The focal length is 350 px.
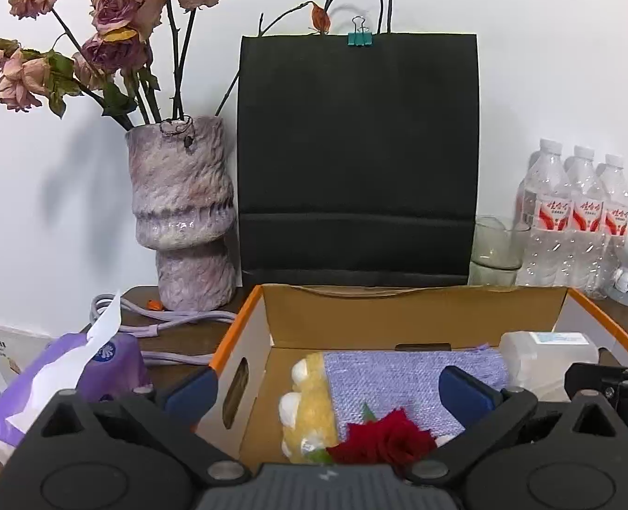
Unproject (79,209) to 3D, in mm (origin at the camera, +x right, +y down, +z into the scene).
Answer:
(-416, -90, 515)

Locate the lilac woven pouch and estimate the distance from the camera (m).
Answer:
(412,382), 0.191 m

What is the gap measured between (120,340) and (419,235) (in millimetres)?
296

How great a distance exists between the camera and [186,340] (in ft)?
1.190

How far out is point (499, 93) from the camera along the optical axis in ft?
1.265

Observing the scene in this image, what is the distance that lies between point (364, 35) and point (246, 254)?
0.271 m

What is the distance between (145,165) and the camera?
1.136 ft

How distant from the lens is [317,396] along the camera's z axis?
0.582 feet

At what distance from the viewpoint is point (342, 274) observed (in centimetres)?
37.6

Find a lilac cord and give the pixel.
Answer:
(163,325)

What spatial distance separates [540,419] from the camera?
0.233 feet

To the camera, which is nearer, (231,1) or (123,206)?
(231,1)

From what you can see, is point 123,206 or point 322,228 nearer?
point 322,228

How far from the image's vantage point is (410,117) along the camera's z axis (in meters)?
0.318

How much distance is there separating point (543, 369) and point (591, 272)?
0.319 metres

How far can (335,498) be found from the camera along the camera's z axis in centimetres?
4.8

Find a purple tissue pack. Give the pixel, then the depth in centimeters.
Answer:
[66, 380], 15.9 centimeters

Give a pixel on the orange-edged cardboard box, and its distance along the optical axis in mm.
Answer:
[239,338], 252 mm

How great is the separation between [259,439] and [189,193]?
26.1cm

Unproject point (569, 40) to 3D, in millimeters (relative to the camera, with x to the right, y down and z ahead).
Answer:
(367, -330, 334)

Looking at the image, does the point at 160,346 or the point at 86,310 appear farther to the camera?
the point at 86,310
